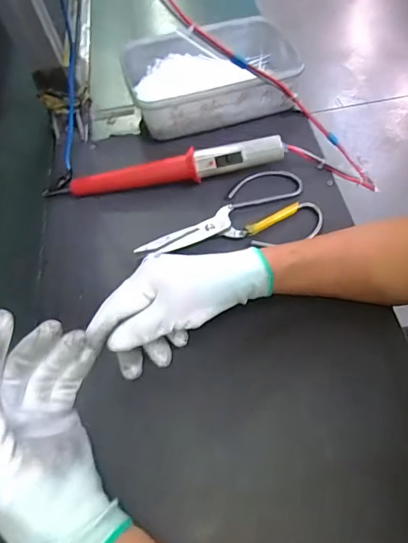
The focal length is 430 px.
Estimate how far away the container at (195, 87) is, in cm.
58.3
